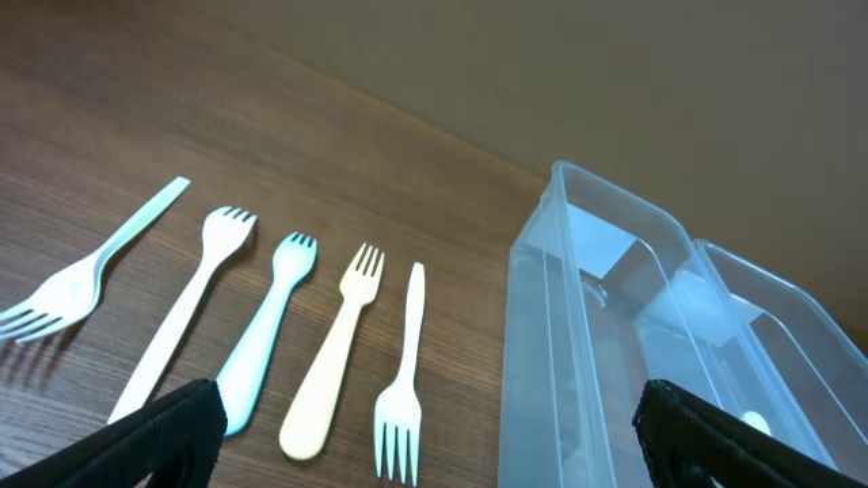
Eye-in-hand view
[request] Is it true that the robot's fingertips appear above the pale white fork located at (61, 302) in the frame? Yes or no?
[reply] no
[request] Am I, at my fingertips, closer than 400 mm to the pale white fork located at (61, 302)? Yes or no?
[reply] yes
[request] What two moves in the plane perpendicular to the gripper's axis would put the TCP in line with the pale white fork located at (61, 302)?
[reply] left 183 mm, down 48 mm
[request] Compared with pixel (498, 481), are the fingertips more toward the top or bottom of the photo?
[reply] top
